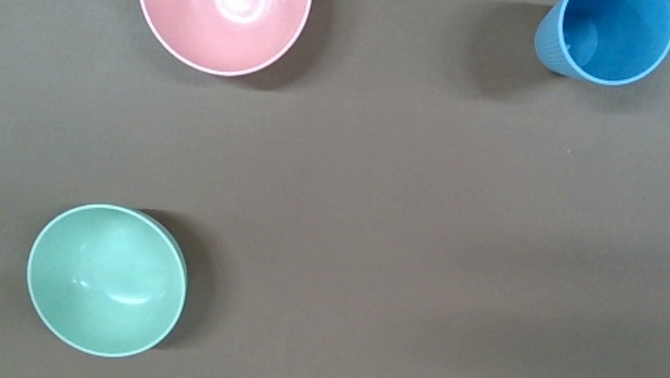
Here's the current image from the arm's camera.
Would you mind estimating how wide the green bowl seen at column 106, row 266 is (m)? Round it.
I'd put it at 0.13 metres.
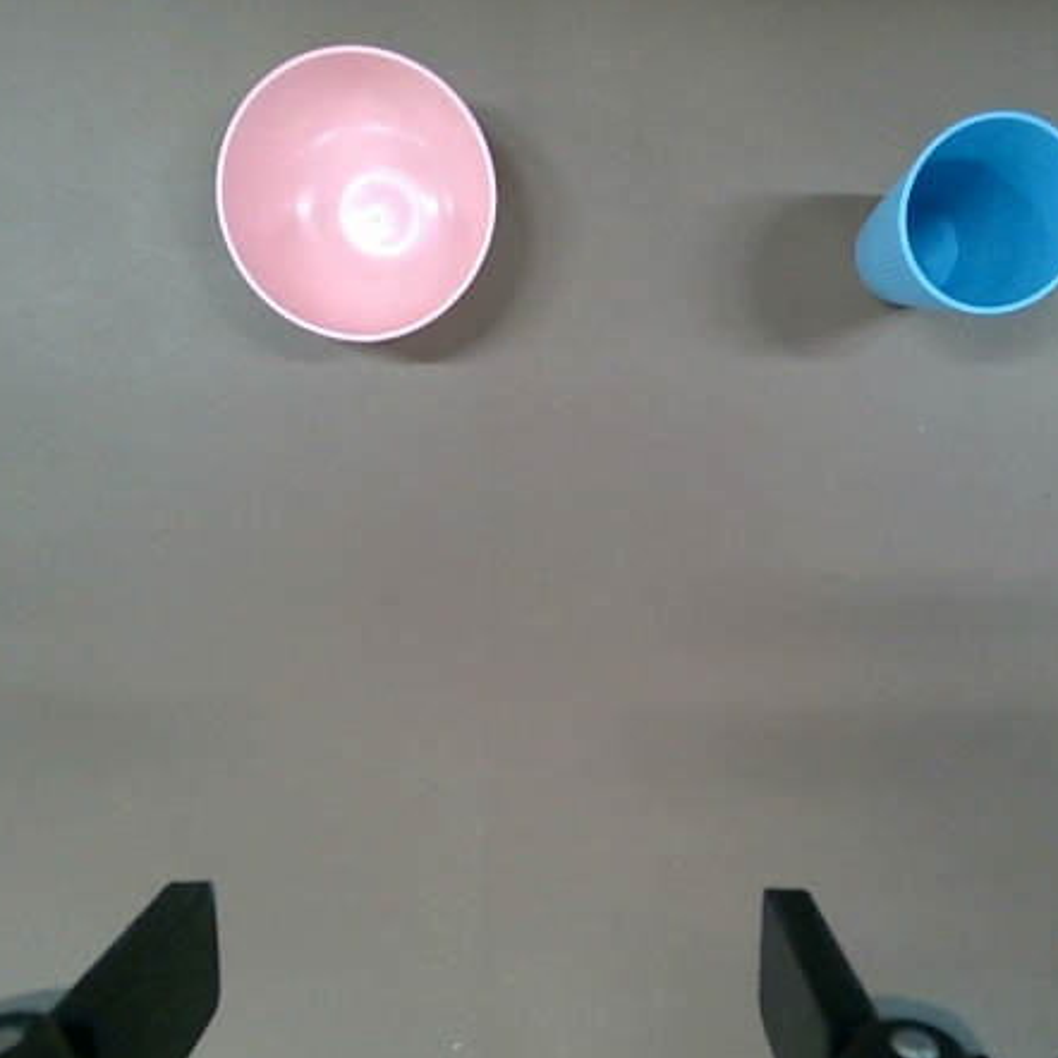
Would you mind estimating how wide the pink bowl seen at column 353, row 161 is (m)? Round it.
I'd put it at 0.13 metres.
